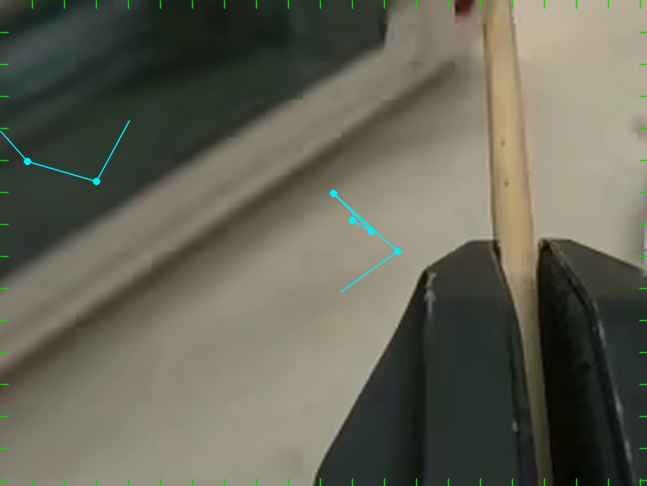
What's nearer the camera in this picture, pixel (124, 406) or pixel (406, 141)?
Pixel (124, 406).

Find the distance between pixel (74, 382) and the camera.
~0.343 m.

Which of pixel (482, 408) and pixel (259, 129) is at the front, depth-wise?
Pixel (482, 408).

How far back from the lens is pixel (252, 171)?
~0.352 m.

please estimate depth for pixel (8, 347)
~0.309 m.

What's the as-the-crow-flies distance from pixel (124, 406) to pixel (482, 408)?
~0.277 m.

